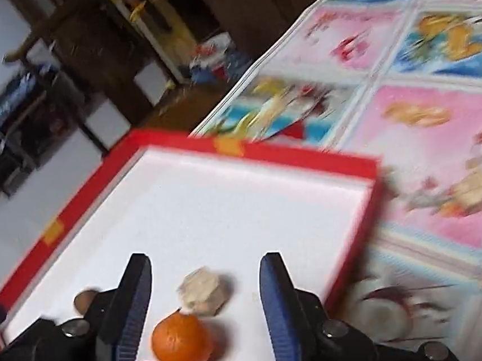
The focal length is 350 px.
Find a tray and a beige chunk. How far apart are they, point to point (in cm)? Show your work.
Tray: pixel (189, 203), depth ≈ 27.4 cm
Beige chunk: pixel (202, 292), depth ≈ 18.7 cm
Gap across the image ≈ 4.5 cm
Depth gap = 27.4 - 18.7 = 8.7 cm
Distance = sqrt(gap across the image^2 + depth gap^2) = sqrt(4.5^2 + 8.7^2) = 9.8 cm
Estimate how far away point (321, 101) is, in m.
0.29
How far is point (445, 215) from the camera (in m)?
0.16
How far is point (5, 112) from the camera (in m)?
3.16
